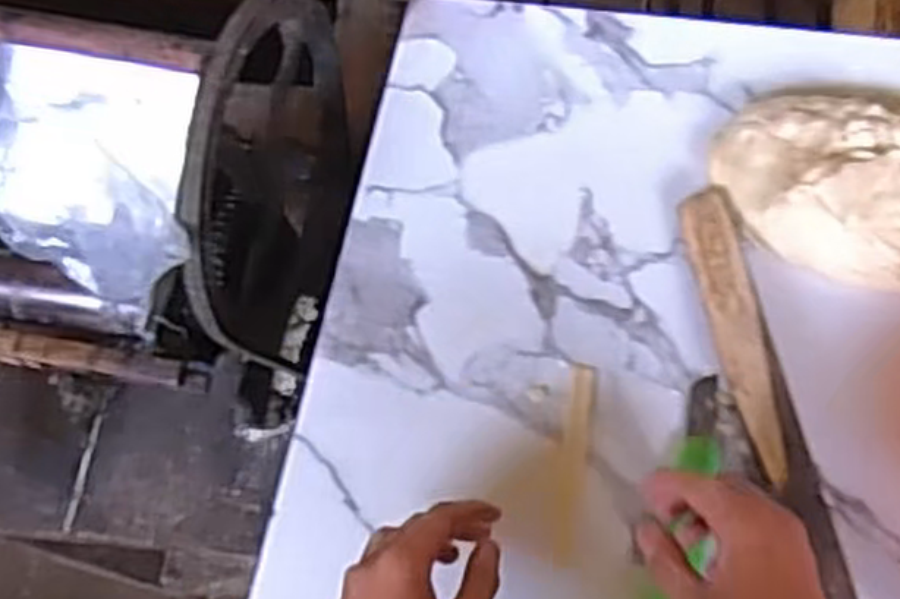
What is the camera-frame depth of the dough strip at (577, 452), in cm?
67.2
